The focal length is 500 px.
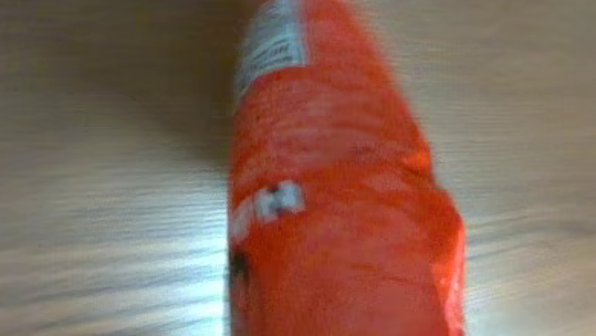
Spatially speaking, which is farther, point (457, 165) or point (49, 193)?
point (457, 165)

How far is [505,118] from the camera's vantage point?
0.231 meters

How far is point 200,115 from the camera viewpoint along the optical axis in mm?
166

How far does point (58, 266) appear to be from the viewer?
0.529 ft

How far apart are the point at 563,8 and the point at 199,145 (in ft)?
0.593

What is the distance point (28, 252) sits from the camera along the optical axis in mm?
156

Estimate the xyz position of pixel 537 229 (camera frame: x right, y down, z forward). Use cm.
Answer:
(13.5, 3.5, 27.1)

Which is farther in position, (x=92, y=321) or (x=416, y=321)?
(x=92, y=321)

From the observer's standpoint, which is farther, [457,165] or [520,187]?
[520,187]

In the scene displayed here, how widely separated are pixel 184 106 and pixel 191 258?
5.6 centimetres

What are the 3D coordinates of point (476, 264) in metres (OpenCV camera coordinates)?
(0.094, 0.051, 0.255)

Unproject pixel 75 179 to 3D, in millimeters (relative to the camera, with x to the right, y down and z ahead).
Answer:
(-68, 4, 155)

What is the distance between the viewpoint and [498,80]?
22.1 centimetres

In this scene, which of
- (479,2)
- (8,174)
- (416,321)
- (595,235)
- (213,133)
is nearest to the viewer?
(416,321)

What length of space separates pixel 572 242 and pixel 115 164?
265 millimetres

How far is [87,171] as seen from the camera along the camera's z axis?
15.6 centimetres

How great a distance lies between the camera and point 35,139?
5.79 inches

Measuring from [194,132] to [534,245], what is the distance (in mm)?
208

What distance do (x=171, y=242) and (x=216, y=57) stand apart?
0.215 feet

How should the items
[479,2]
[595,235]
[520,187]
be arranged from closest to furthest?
[479,2], [520,187], [595,235]

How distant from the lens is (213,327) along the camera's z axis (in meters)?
0.195

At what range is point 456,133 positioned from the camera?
220mm

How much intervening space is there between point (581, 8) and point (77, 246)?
0.242 meters
